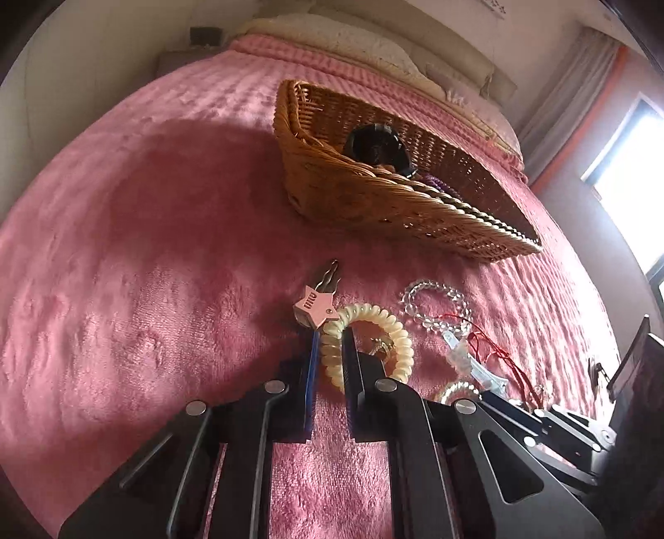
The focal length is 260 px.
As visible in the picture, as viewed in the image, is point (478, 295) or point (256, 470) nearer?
point (256, 470)

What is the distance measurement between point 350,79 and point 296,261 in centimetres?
81.7

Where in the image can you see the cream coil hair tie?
(399,344)

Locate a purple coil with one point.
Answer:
[436,183]

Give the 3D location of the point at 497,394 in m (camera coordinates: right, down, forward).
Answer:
(0.115, 0.084, 0.135)

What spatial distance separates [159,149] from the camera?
160 millimetres

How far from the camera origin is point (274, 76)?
0.400m

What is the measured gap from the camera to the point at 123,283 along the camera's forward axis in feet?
0.318

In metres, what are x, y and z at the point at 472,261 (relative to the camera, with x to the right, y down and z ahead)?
(0.144, -0.013, 0.233)

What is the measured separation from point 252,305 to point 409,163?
0.562 feet

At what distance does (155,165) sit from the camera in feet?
0.486

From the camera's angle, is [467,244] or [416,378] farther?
[467,244]

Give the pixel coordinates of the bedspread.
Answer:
(145, 249)

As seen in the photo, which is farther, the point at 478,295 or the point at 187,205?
the point at 478,295

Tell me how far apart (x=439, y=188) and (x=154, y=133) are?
0.947 feet

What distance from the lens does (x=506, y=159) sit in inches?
43.08

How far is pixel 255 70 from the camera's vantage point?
1.300 ft

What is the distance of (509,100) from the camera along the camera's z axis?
4.508 feet

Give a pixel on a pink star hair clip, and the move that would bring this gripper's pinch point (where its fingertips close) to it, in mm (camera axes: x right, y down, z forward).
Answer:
(313, 309), offset (-9, -18, -7)

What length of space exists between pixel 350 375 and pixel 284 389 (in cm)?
2.4

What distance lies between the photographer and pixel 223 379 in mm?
96
